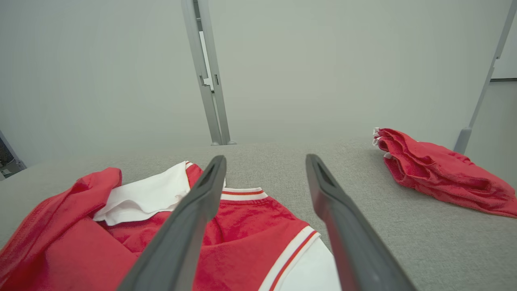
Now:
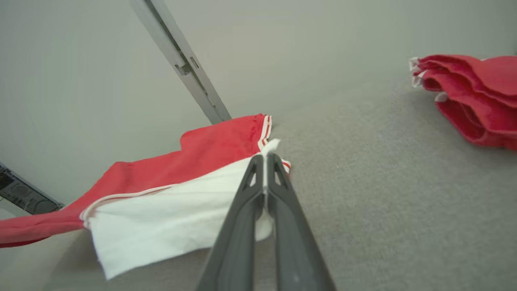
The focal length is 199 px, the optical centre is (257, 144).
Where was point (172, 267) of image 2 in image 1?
hidden
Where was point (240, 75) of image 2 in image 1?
[249, 102]
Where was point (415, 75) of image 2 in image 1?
[375, 138]
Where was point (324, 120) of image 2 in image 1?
[311, 151]
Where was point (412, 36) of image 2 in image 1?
[383, 117]
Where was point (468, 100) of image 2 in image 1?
[399, 157]
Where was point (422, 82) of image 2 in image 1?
[378, 143]
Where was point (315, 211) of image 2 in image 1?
[298, 199]
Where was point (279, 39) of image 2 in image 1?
[288, 86]
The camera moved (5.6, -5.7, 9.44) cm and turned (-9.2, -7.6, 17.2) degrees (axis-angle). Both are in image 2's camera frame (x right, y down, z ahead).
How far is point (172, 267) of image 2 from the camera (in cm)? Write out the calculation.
Match in image 1: hidden, so can't triangulate
Estimated depth ≈ 21.0 cm
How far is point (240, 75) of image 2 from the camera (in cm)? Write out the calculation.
Match in image 1: (249, 102)
Lens distortion: small
Corrected for the turn = (249, 102) rotated by (9.2, 7.6, -17.2) degrees = (258, 68)
Shift in x = 258 - 240 = 18 px
Pixels from centre = 258 - 257 = 1 px
Depth = (focal length × move right - pixels from centre × move ahead) / shift = (199 × 5.6 - 1 × 9.44) / 18 = (1114.4 - 9.44) / 18 = 1104.96 / 18 = 61.4 cm
